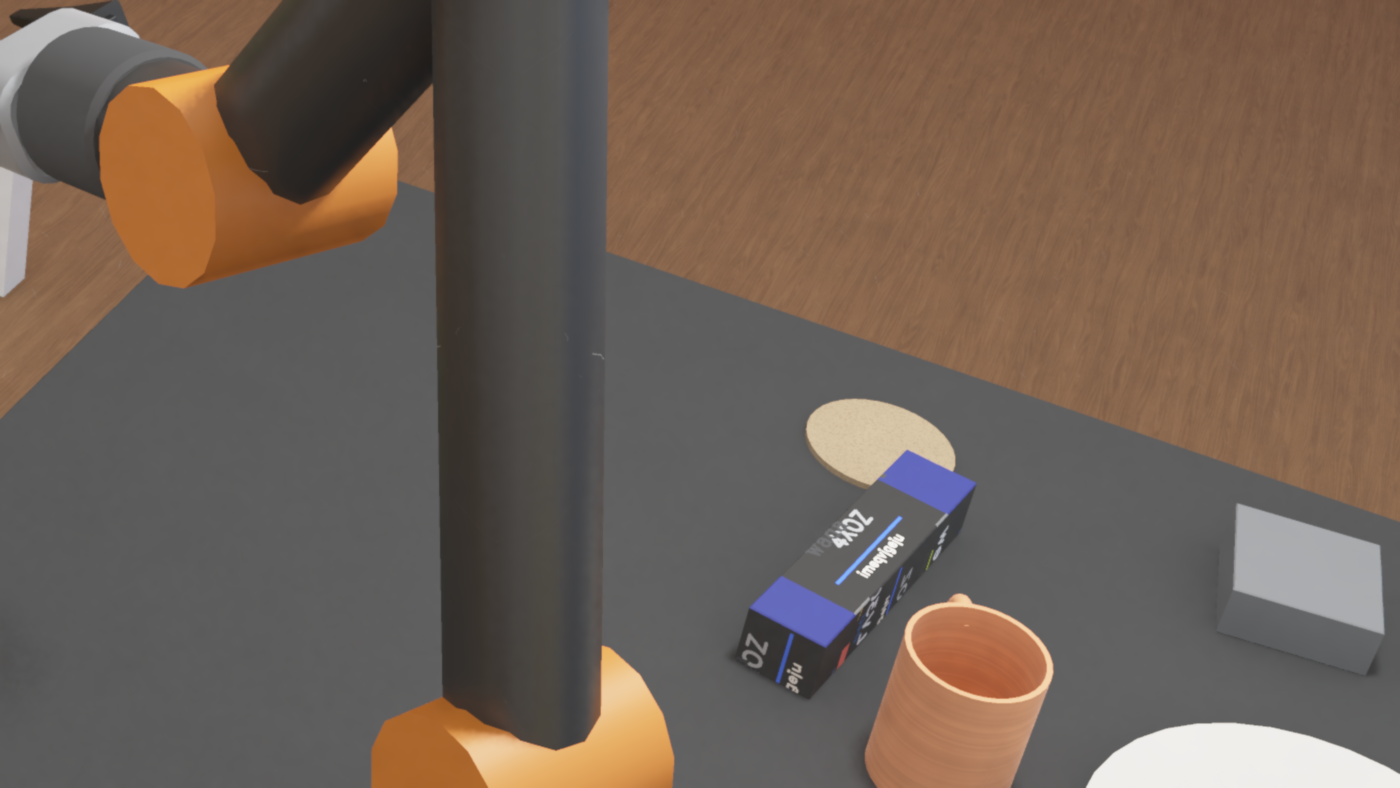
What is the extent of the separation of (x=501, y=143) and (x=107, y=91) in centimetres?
26.6

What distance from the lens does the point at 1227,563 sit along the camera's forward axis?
1.528 meters

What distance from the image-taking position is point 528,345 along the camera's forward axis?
980 millimetres

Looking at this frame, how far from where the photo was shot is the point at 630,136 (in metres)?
3.745

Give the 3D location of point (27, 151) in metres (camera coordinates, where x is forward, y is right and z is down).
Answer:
(1.183, -0.309, -0.112)

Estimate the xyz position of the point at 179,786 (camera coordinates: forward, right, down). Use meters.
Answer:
(1.217, -0.246, 0.186)

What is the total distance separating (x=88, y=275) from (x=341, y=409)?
5.717ft

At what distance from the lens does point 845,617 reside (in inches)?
54.06

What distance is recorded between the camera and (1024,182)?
3894 millimetres

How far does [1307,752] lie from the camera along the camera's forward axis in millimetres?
1399

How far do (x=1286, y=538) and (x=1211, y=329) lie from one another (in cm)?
214.4

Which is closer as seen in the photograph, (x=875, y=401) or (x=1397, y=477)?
(x=875, y=401)

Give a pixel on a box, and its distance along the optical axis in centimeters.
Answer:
(1300,589), 149.7 centimeters

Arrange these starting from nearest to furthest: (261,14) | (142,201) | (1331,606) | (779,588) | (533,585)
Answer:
(533,585)
(142,201)
(779,588)
(1331,606)
(261,14)

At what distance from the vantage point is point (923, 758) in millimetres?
1295

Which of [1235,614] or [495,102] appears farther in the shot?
[1235,614]

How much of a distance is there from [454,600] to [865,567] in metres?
0.426

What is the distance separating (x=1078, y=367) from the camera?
3475 mm
